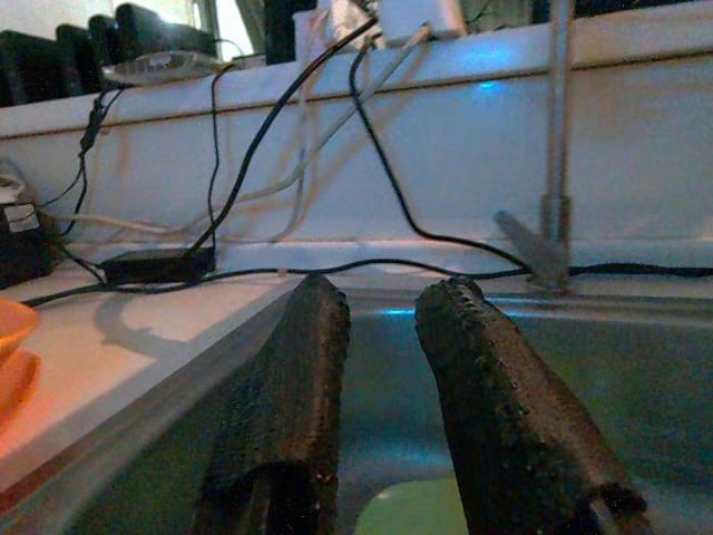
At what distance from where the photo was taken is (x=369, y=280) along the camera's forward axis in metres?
0.491

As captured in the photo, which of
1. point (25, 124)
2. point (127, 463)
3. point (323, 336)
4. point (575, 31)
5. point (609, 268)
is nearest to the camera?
point (323, 336)

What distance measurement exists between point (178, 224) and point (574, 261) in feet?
1.536

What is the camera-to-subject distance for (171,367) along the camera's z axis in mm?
343

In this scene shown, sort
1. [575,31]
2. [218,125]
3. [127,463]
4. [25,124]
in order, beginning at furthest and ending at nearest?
[25,124]
[218,125]
[575,31]
[127,463]

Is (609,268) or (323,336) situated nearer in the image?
(323,336)

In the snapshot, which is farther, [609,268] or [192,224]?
[192,224]

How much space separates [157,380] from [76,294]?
0.288 metres

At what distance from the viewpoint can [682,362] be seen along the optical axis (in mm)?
349

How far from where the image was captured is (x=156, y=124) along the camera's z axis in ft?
1.806

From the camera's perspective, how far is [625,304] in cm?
37.6

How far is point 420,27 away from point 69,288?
0.511 meters

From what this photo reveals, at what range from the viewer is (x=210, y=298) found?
0.485m

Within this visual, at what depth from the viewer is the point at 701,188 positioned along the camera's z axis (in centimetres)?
40.1

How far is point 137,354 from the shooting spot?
1.200ft

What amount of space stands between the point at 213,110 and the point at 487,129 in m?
0.302

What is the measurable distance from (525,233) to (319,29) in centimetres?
30.0

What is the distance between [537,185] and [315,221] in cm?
24.3

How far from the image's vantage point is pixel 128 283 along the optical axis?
554 mm

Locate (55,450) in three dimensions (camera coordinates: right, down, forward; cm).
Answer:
(-16.9, 10.6, 25.1)

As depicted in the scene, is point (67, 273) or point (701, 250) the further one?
point (67, 273)

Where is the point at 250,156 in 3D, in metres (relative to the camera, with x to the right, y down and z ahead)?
(-0.106, -0.106, 0.449)

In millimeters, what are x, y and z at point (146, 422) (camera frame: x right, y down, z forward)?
(-127, 97, 271)
